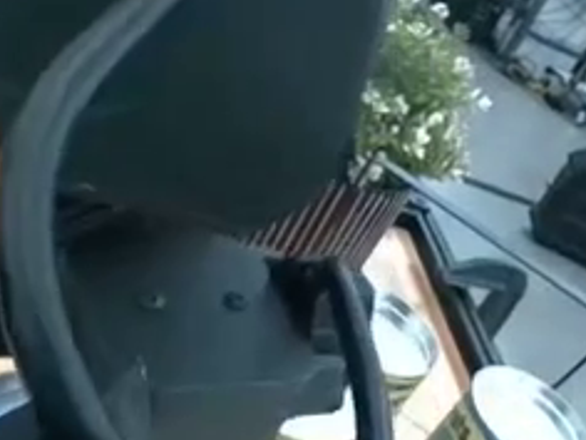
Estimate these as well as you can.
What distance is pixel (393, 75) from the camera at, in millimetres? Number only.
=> 541
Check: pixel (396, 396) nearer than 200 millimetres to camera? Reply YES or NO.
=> NO
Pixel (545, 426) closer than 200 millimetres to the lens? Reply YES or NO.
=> NO
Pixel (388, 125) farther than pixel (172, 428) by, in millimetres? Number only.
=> 364
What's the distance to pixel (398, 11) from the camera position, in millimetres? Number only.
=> 559
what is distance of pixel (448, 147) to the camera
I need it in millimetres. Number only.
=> 562
